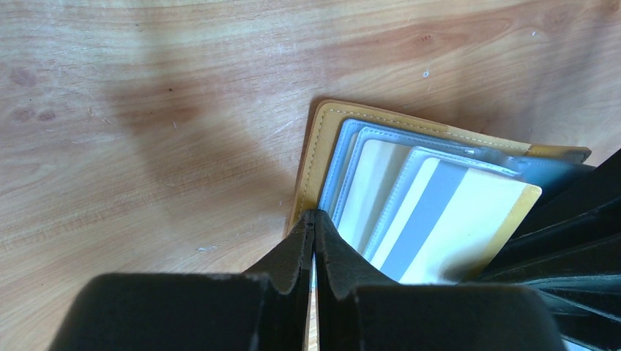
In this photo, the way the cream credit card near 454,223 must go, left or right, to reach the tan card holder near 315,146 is left.
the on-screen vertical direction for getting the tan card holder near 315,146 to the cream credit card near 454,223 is down
